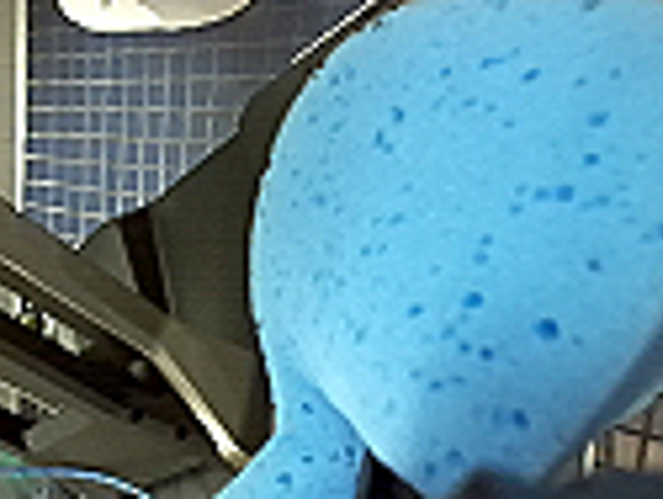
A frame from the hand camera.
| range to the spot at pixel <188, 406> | 12 in |
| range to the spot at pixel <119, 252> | 21 in |
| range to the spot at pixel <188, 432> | 12 in |
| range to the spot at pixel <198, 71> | 30 in |
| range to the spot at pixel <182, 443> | 12 in |
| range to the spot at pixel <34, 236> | 11 in |
